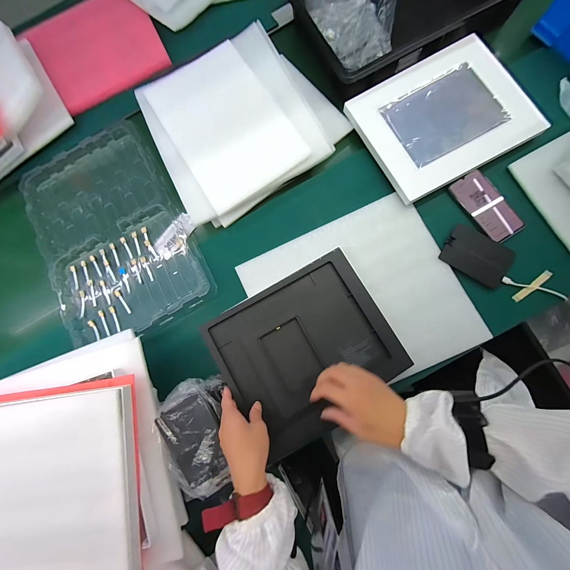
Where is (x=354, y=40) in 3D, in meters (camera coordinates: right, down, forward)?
(0.147, -0.521, 0.537)

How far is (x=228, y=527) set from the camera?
0.944 ft

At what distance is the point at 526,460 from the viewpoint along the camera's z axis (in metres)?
0.234

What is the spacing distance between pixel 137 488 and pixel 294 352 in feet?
0.981

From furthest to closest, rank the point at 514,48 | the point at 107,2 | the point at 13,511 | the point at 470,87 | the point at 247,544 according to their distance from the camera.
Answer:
the point at 107,2, the point at 514,48, the point at 470,87, the point at 13,511, the point at 247,544

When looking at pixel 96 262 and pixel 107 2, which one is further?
pixel 107 2

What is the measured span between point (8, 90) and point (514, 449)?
3.447 feet

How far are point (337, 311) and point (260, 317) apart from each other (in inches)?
5.49

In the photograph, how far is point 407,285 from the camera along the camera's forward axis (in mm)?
490

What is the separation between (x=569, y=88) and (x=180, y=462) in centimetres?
85.4

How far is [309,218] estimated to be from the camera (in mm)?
564

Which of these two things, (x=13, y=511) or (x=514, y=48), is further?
(x=514, y=48)

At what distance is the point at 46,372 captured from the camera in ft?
1.370

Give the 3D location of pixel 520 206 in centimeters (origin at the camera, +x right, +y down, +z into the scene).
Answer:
(45.5, -15.0, 48.7)

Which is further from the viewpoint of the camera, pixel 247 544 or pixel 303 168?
pixel 303 168

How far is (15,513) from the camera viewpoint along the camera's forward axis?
35.8 centimetres

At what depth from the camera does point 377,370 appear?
44.0cm

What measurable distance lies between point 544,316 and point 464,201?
776 mm

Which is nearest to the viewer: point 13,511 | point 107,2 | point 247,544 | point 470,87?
point 247,544

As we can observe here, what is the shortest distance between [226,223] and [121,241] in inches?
9.69

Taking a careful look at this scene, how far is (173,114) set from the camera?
53.2 cm

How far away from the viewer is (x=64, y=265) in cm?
56.8

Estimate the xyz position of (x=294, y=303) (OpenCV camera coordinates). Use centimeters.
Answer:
(1.8, 3.5, 46.1)
